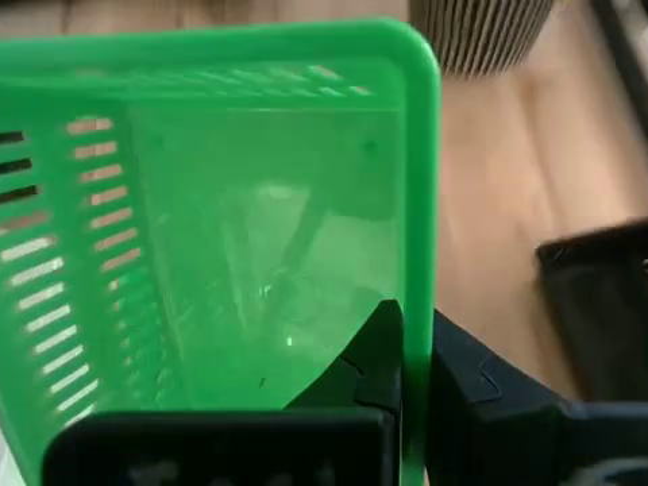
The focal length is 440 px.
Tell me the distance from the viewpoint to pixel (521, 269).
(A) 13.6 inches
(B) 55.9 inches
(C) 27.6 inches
A

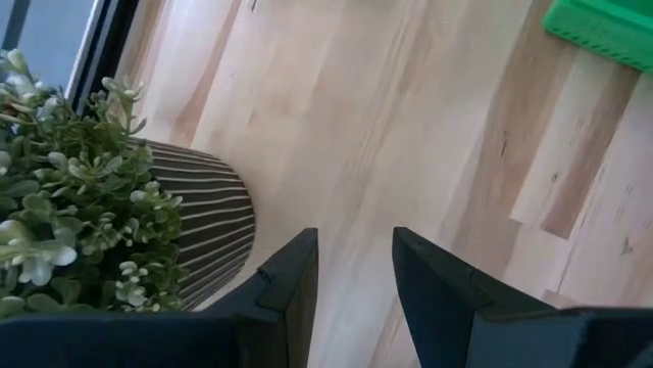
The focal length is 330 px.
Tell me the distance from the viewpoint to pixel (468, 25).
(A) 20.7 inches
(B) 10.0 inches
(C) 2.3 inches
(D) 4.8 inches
B

